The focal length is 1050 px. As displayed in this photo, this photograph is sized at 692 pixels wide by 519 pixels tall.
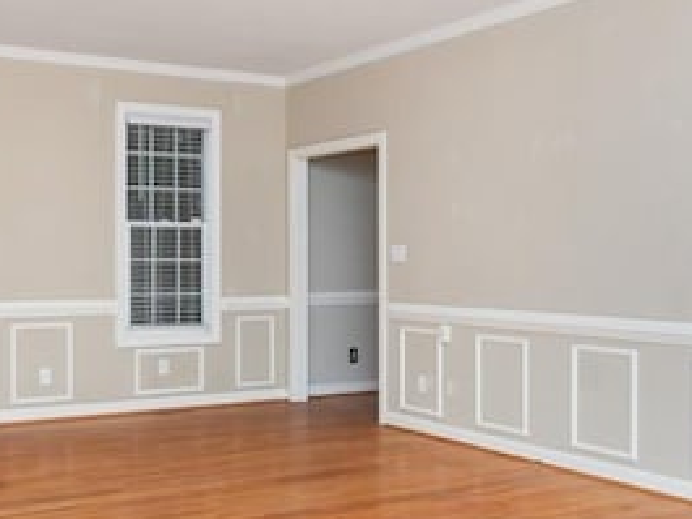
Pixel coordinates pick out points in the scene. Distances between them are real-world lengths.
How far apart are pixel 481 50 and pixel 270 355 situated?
3.24 meters

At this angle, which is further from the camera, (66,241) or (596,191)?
(66,241)

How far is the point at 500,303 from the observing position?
629cm

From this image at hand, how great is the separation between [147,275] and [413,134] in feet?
7.89

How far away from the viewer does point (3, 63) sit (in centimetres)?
722

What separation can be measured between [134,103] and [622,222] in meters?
3.91

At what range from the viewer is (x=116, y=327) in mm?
7697

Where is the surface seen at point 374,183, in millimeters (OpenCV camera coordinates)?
(242, -658, 9036)

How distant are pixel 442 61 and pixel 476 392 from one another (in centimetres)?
210

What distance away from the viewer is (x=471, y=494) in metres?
5.25

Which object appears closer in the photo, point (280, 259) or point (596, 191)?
point (596, 191)

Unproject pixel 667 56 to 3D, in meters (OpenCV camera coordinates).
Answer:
(1.58, -1.00, 5.18)

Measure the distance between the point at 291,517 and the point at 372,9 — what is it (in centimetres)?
301

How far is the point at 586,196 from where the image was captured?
18.6ft

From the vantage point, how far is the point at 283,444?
21.6 ft

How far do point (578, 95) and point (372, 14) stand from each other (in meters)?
1.38

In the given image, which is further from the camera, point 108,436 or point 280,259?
point 280,259

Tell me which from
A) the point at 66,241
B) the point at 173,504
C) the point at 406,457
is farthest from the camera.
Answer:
the point at 66,241

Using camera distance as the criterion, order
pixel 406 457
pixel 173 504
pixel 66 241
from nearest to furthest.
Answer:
pixel 173 504
pixel 406 457
pixel 66 241

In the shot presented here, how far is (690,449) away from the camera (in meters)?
5.12

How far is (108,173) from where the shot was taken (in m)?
7.67

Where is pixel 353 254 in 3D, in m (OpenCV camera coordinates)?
(0.06, -0.05, 8.92)

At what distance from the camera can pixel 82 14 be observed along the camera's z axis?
6.27 meters
